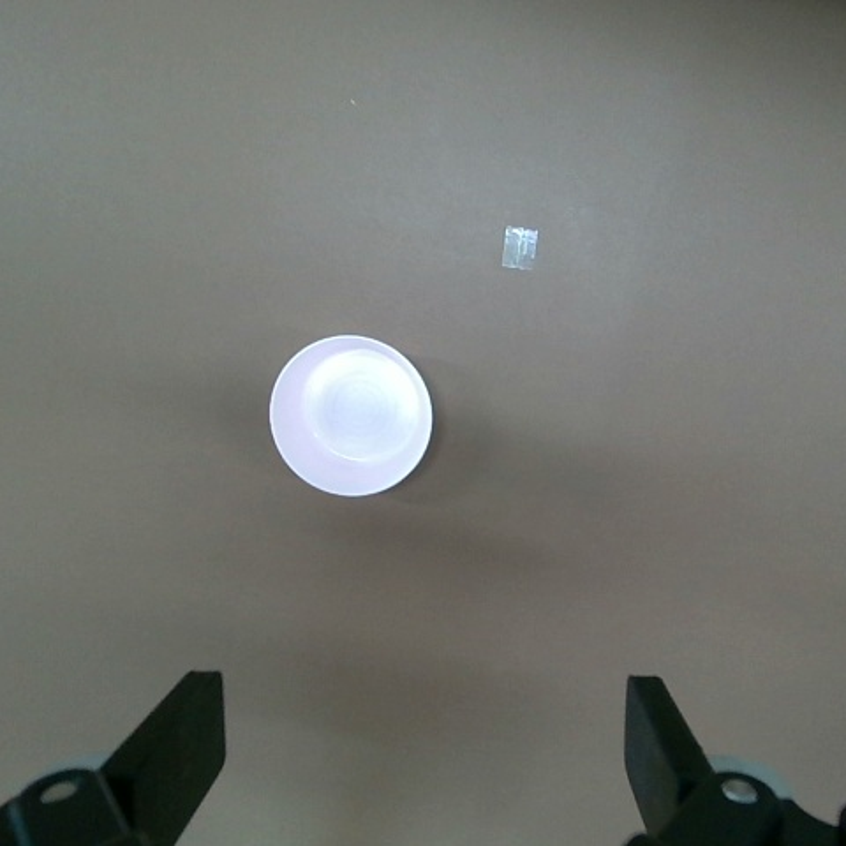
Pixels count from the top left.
Prompt: Can you see if the white bowl at (349, 404) is left of the fingertips? Write 1 for yes and 0 for no.
Response: 1

Prompt: How much more forward travel do the fingers need to be level with the white bowl at (349, 404) (inches)?
Response: 15.1

